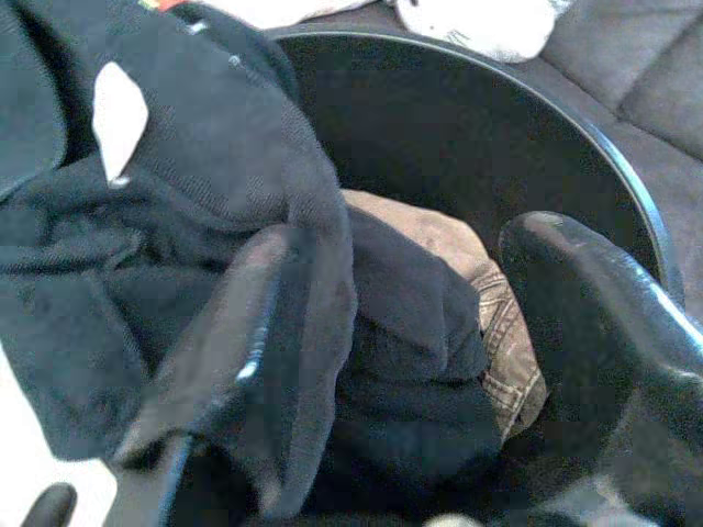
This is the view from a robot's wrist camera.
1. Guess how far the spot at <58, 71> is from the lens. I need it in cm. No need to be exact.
13
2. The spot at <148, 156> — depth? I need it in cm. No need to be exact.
13
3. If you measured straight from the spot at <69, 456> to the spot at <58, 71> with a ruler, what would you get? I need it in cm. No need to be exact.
11
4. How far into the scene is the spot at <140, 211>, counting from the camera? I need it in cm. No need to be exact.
13
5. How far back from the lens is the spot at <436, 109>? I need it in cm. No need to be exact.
31
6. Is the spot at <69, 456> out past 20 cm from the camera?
No
